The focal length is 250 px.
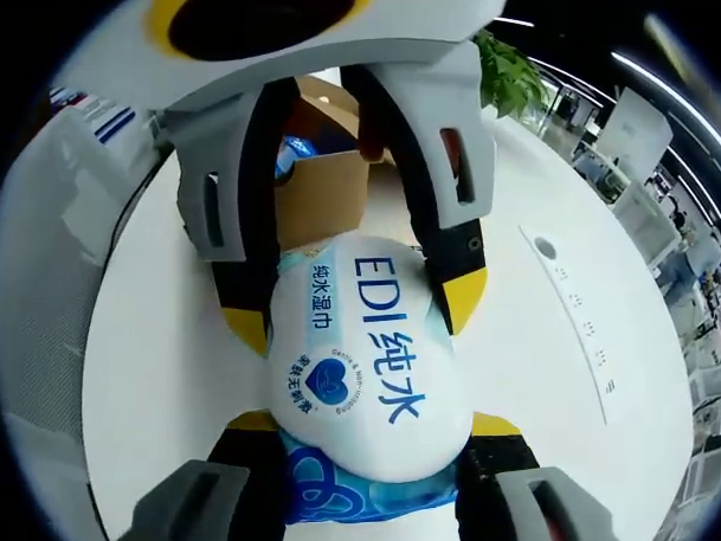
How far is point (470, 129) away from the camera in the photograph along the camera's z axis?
0.208 ft

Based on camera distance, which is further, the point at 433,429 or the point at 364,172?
the point at 364,172

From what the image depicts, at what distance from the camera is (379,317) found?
92 millimetres

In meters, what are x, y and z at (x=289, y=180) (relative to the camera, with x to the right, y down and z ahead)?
(-0.053, -0.068, 0.174)

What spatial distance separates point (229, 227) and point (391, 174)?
0.288 meters

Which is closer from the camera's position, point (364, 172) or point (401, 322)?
point (401, 322)

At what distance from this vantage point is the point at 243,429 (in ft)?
0.230

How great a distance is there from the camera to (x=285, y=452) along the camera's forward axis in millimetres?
65

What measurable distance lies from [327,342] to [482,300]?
0.608 ft

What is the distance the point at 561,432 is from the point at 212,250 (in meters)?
0.293

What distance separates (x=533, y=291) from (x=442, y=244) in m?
0.221

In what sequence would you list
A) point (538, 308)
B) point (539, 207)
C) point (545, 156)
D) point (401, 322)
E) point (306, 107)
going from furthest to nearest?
point (545, 156) > point (539, 207) > point (306, 107) > point (538, 308) > point (401, 322)

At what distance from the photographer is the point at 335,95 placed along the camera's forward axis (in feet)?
1.263

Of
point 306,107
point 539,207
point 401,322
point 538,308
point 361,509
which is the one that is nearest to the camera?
point 361,509

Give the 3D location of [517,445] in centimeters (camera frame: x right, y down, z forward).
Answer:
(5.3, 5.8, 5.7)

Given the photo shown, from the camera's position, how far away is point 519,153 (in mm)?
518

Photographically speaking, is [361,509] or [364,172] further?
[364,172]

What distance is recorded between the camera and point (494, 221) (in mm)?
297

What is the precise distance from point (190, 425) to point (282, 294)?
14.1 centimetres

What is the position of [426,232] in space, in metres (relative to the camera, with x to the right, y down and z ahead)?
(0.023, -0.014, 0.086)

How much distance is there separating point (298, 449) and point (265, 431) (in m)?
0.014

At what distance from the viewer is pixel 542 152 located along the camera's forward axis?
618mm

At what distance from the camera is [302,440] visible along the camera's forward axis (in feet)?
0.219
